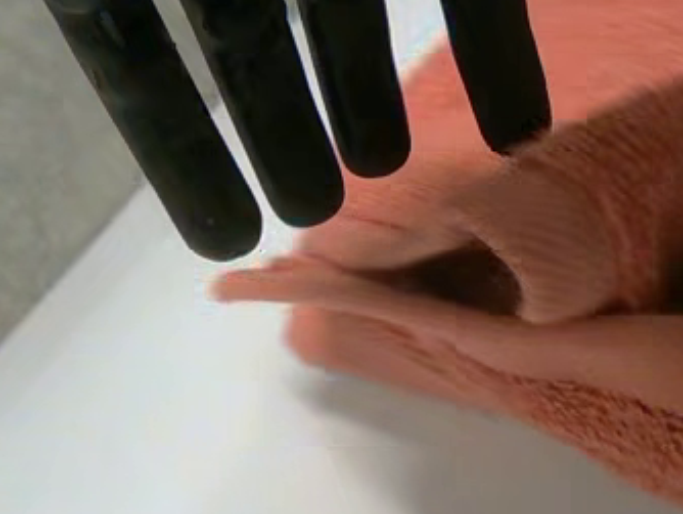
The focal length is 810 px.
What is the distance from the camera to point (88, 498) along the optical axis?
36.9 cm

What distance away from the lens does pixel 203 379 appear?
1.239ft

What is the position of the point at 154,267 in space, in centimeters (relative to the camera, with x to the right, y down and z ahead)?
(-11.0, 0.7, 50.0)

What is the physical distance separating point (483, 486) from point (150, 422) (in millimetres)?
184

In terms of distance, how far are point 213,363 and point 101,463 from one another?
0.222 feet

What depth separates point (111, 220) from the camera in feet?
2.18

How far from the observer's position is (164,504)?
0.34 metres

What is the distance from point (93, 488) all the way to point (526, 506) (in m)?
0.22

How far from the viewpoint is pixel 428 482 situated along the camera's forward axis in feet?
0.87

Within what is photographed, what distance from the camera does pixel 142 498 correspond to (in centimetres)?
34.7

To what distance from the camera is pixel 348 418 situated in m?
0.31

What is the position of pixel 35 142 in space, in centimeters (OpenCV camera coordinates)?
(-22.5, -8.5, 63.9)

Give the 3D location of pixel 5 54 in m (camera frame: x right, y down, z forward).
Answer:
(-0.239, -0.145, 0.621)

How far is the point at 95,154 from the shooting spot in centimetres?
65.6

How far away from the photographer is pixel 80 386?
455mm
